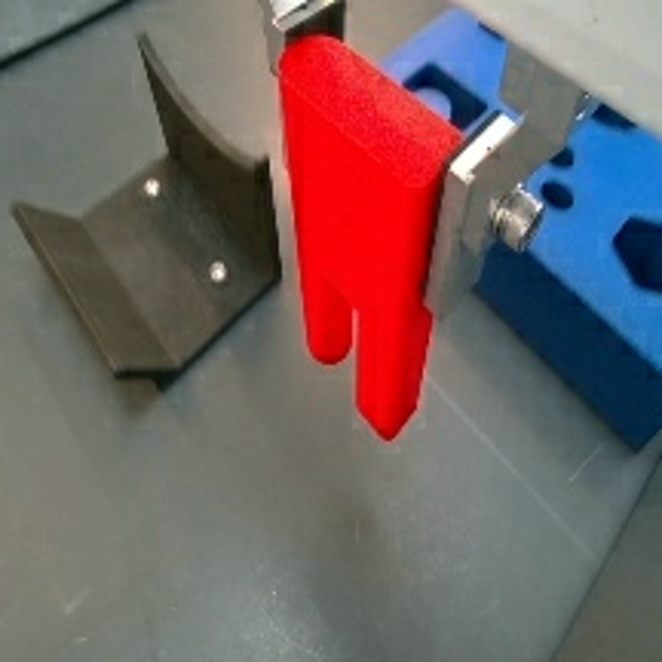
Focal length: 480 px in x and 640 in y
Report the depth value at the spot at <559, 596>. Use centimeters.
22.3 centimetres
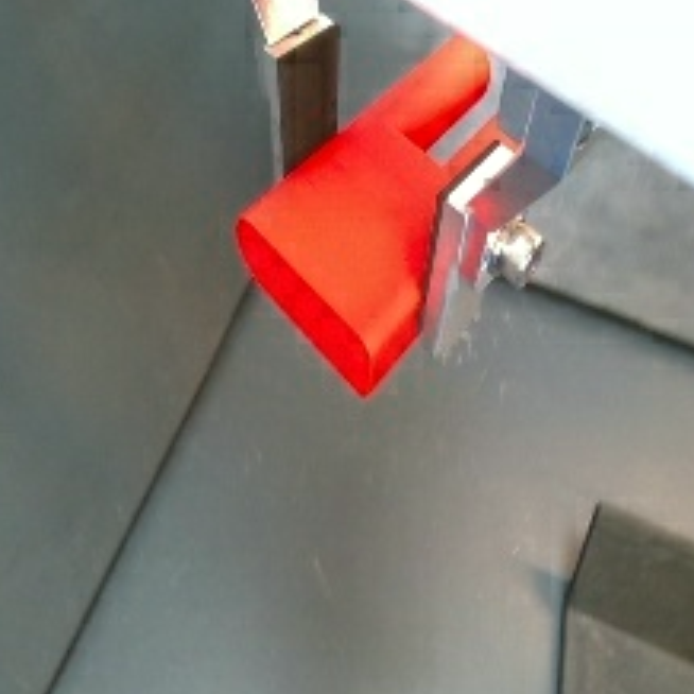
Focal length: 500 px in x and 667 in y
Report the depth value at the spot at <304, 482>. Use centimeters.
26.1 centimetres
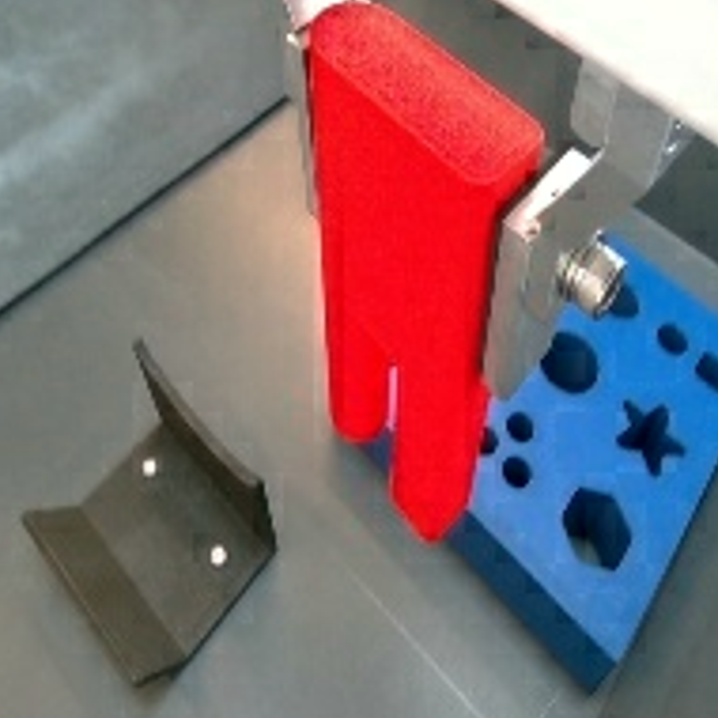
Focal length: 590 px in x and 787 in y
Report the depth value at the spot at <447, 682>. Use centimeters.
36.0 centimetres
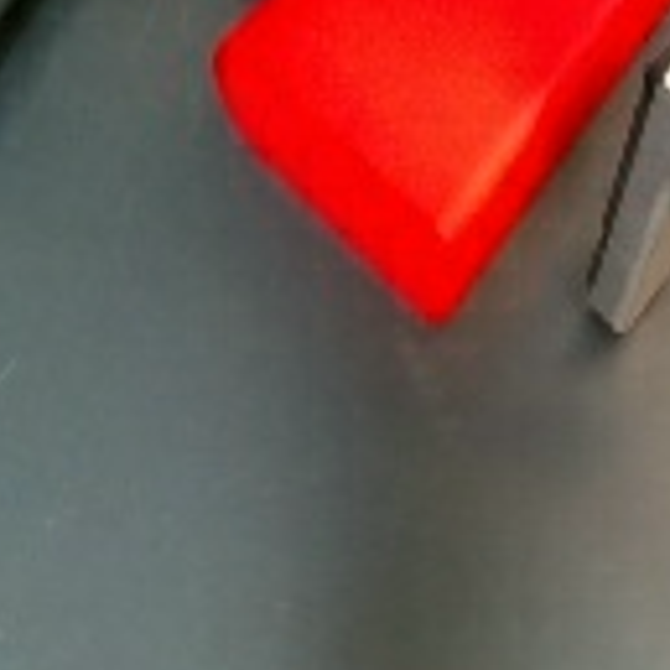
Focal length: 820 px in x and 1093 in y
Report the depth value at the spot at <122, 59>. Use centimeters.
15.7 centimetres
